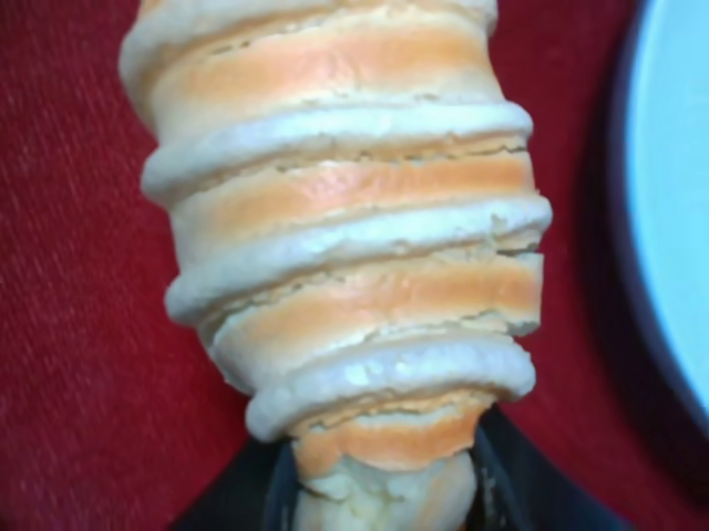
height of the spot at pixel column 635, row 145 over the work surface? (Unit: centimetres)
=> 3.1 centimeters
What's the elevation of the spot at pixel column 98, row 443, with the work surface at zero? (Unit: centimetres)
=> 0.0 centimeters
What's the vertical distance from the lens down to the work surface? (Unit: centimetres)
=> 17.4 centimeters
